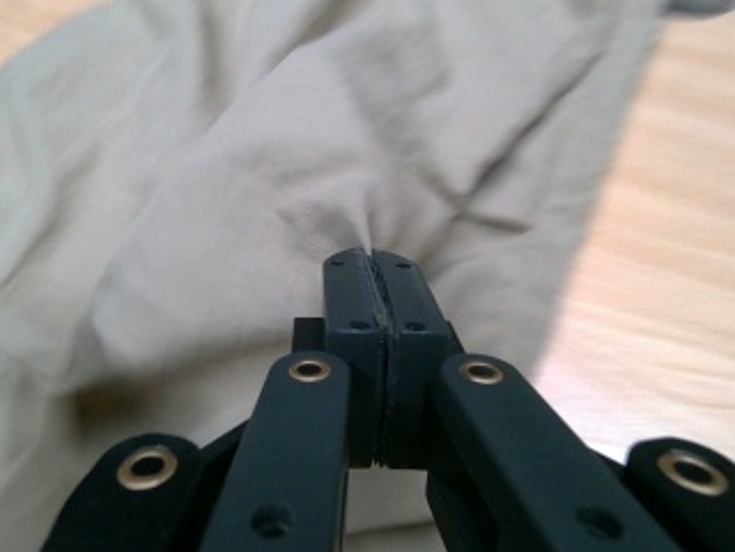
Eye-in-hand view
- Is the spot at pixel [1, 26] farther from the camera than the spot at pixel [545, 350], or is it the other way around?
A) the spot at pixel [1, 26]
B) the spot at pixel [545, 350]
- A
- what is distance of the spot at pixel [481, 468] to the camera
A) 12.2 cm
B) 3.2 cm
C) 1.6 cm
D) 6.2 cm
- D
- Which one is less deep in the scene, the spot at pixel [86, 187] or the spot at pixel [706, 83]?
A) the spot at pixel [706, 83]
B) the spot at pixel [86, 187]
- B
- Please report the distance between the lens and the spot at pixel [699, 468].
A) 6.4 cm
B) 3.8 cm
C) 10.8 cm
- A
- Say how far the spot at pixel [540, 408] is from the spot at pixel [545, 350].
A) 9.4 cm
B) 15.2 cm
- A
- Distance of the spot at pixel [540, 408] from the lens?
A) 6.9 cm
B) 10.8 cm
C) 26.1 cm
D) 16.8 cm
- A
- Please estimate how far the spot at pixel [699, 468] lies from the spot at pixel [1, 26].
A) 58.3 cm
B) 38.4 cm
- B
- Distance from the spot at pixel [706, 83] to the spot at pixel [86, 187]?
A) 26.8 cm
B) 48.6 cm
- A
